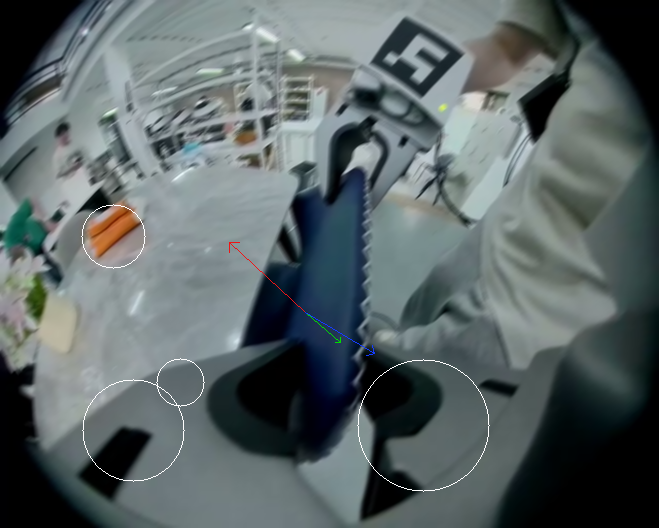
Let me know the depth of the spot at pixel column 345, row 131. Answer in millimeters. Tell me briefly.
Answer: The spot at pixel column 345, row 131 sits about 137 millimetres away.
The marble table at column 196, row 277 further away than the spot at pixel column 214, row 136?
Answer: No
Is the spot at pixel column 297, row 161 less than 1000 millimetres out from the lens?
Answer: No
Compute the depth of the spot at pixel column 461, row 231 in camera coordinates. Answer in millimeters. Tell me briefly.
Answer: I'd estimate 1576 millimetres.
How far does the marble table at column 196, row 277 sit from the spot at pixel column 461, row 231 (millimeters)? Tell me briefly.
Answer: That's roughly 2371 millimetres.
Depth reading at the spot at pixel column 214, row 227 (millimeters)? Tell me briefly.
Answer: About 216 millimetres.
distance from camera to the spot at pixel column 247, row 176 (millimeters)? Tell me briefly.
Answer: Somewhere near 310 millimetres.
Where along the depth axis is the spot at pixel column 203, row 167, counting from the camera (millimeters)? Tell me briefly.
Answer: Around 342 millimetres.
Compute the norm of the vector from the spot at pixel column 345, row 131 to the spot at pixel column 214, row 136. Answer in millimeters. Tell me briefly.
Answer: About 3694 millimetres apart.
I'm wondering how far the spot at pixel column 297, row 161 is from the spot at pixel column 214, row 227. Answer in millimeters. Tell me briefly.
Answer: Estimated: 3303 millimetres.
